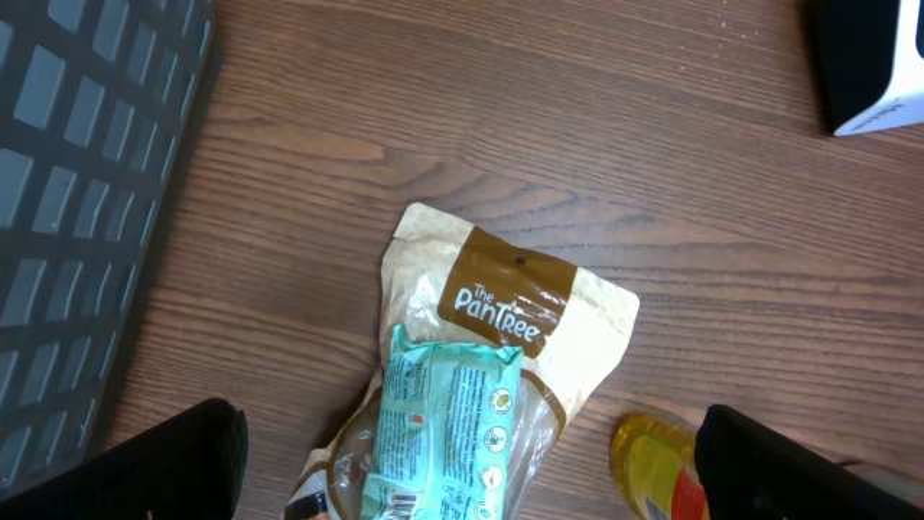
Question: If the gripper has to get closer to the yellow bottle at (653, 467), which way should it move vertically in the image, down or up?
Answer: down

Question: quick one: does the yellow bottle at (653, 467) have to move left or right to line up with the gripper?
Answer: left

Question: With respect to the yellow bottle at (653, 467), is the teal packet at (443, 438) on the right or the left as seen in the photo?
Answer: left

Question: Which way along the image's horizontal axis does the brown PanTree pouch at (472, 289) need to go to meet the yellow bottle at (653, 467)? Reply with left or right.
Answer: right

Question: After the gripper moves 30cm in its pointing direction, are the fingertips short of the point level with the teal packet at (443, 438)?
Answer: nope

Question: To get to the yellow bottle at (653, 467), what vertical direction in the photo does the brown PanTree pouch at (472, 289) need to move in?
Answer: down

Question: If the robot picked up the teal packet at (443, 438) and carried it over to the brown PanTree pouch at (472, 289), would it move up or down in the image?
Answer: up

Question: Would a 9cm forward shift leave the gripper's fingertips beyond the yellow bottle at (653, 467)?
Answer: nope

